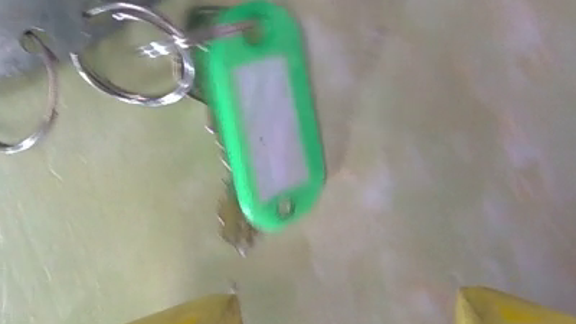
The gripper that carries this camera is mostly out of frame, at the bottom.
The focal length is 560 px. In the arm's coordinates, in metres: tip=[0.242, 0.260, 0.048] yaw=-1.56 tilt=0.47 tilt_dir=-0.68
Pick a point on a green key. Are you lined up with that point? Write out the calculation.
Green key: pixel (252, 72)
Where the gripper would land: (298, 248)
Offset right in the image ≈ -0.010 m
Offset up in the image ≈ 0.041 m
Image right, in the arm's axes = (cos(yaw), sin(yaw)) = (cos(-1.56), sin(-1.56)) = (0.011, -1.000)
Image up, in the arm's axes = (-sin(yaw), cos(yaw)) = (1.000, 0.011)
Move = offset right × image right + offset up × image up = -0.010 × (0.011, -1.000) + 0.041 × (1.000, 0.011) = (0.041, 0.010) m
Goal = tip + move = (0.242, 0.260) + (0.041, 0.010) = (0.283, 0.270) m
Distance to move = √(0.041² + 0.010²) = 0.042 m
Lined up (within 0.02 m)? 0.042 ≥ 0.02, so no
